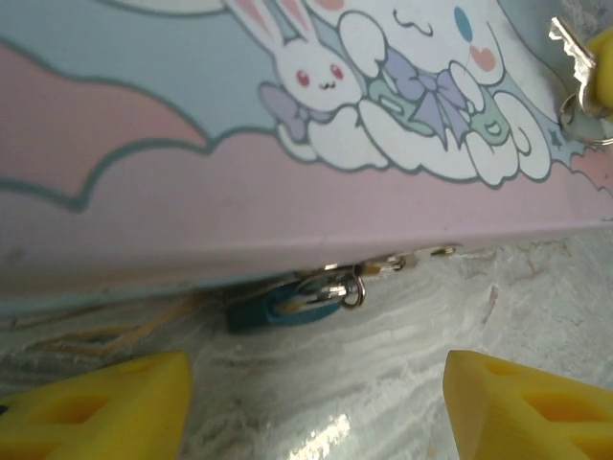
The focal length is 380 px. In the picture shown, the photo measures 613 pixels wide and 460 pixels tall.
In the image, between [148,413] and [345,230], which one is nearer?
[345,230]

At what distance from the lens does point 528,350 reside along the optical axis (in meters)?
0.192

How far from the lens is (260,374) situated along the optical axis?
0.112m

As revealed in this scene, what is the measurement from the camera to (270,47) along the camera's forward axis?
0.152 feet

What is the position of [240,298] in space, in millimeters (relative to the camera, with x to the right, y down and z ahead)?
(-21, 20, 113)

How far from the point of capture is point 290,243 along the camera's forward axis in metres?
0.041

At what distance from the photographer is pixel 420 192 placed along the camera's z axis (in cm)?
5.6

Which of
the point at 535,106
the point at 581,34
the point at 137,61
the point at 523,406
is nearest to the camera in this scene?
the point at 137,61

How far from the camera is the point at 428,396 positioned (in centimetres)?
14.6

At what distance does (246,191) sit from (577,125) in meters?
0.098

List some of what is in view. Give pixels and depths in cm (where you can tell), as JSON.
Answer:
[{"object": "key", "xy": [572, 46], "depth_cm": 9.1}, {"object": "padlock", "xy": [283, 309]}, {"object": "pastel-blue cartoon tin", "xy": [287, 144], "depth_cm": 4.4}]

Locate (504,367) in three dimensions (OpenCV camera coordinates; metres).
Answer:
(0.041, 0.029, 0.079)

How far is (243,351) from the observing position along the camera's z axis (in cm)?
11.1

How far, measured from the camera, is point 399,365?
0.142 metres

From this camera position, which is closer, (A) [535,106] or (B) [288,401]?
(A) [535,106]

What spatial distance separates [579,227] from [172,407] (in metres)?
0.102

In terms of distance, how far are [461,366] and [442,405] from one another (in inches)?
3.14

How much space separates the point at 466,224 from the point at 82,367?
0.091 meters
